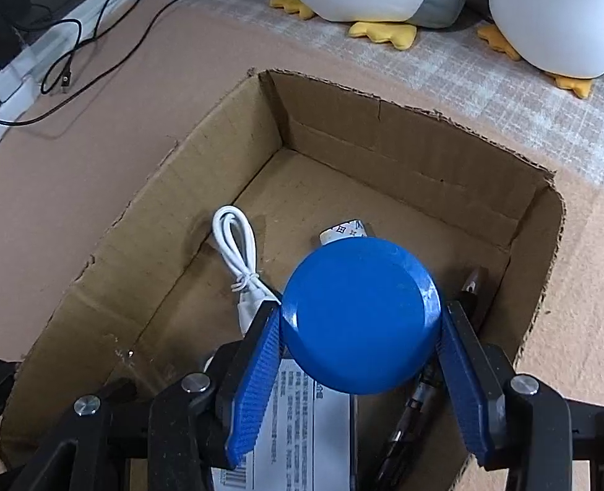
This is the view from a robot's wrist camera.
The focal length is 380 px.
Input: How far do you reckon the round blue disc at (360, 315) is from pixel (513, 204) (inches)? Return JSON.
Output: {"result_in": 3.9}
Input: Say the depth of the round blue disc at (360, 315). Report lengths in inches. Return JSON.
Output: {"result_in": 4.4}
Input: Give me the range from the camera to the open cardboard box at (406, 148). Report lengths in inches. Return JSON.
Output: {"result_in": 6.9}
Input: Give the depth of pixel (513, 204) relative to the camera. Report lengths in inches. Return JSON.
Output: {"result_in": 6.1}
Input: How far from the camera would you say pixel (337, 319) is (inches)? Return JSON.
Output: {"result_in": 4.4}
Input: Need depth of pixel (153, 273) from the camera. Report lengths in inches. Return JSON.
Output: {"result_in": 7.8}
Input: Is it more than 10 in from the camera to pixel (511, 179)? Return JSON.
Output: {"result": false}
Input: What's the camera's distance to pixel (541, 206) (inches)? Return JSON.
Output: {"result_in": 5.4}
